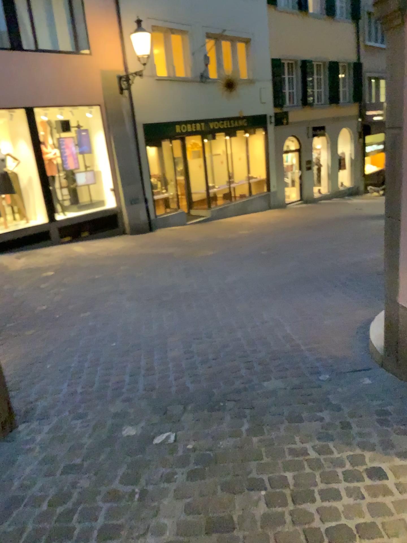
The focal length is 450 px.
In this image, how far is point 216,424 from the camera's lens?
8.21ft

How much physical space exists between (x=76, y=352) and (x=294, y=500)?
7.81 ft

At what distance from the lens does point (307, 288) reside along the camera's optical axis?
4945 mm

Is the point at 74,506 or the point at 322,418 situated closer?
the point at 74,506

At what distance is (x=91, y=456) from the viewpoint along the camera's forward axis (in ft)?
7.67

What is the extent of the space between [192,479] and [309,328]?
6.81 feet

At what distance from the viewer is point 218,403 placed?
2744 millimetres

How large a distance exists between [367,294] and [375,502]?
3.04 metres

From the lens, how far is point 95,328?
4.25 metres

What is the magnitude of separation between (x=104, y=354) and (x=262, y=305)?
1.67m

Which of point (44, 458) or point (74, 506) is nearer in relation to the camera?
point (74, 506)

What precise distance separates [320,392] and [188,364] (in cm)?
100

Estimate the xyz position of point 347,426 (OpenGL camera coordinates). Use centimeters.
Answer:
(75, -83, -235)

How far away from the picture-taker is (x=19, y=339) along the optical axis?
164 inches

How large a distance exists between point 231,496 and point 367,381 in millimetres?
1327

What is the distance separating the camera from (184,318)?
432cm

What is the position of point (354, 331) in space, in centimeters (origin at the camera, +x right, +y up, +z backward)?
(124, -53, -370)

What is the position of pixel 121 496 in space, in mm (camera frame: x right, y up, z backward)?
(-360, -1016, -2000)

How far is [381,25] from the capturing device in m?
2.43

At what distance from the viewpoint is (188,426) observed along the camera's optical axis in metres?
2.51
